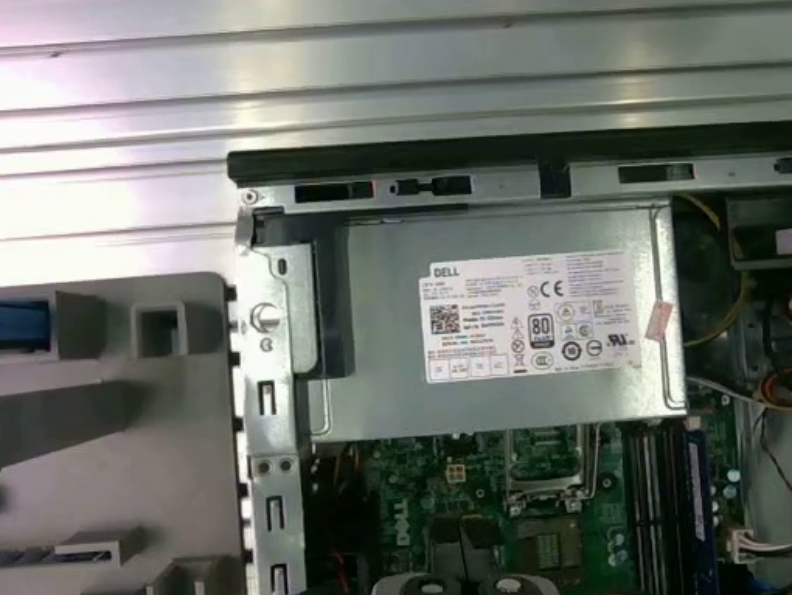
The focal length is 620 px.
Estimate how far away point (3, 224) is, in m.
0.37
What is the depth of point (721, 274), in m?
0.37
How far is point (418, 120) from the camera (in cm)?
38.0
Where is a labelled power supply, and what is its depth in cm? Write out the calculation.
Pixel: (486, 319)
Edge pixels: (276, 316), (676, 285)
Size in the image = sqrt((676 - 276)**2 + (316 - 285)**2) = 401 px
True size ~ 14.3 cm
Distance = focal length * true size / size in the image = 620 * 14.3 / 401 = 22.1 cm
